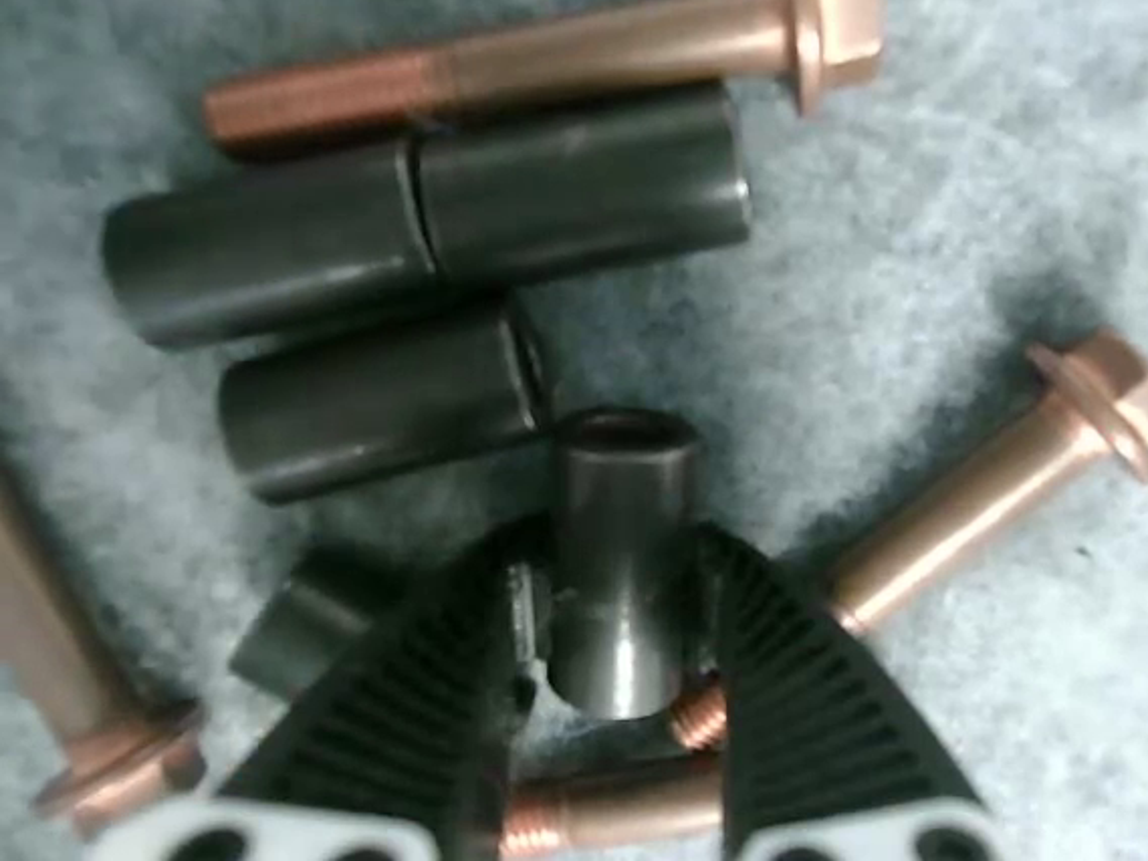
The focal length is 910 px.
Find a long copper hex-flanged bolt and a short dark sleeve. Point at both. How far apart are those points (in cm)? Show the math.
Long copper hex-flanged bolt: pixel (547, 57), depth: about 9.4 cm
Short dark sleeve: pixel (622, 539), depth: about 9.9 cm
Gap in the image plane: about 5.1 cm
Depth gap = 9.9 - 9.4 = 0.5 cm
Straight-line distance = sqrt(gap in the image plane^2 + depth gap^2) = sqrt(5.1^2 + 0.5^2) = 5.1 cm
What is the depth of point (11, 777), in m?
0.12
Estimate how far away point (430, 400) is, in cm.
9.8
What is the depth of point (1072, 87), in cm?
10.2
